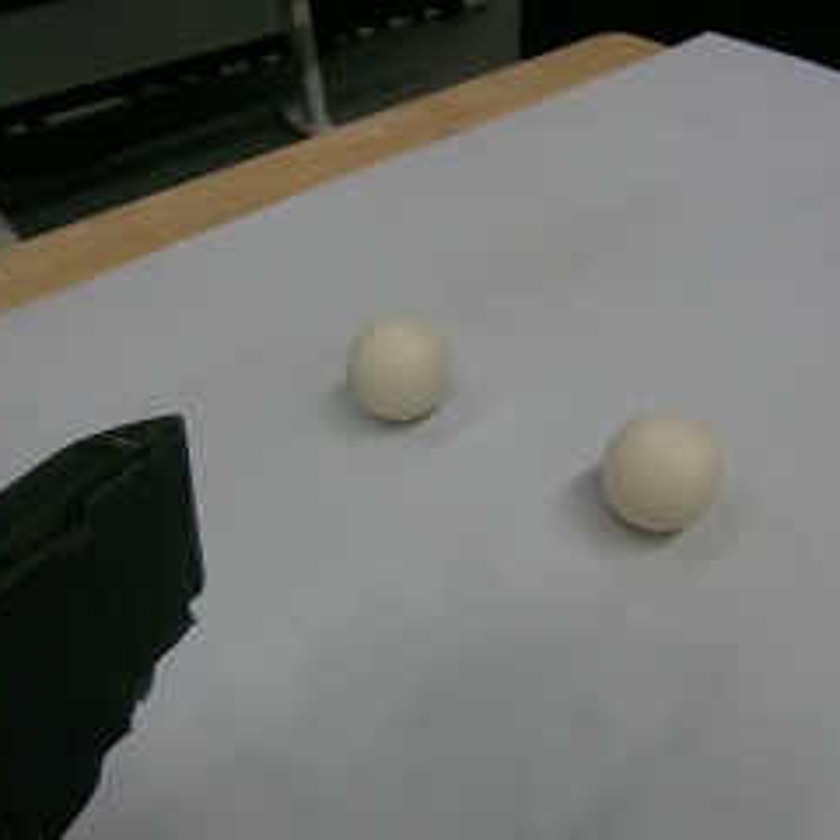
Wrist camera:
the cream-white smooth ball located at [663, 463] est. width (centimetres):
3.7
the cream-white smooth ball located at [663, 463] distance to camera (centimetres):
24.4
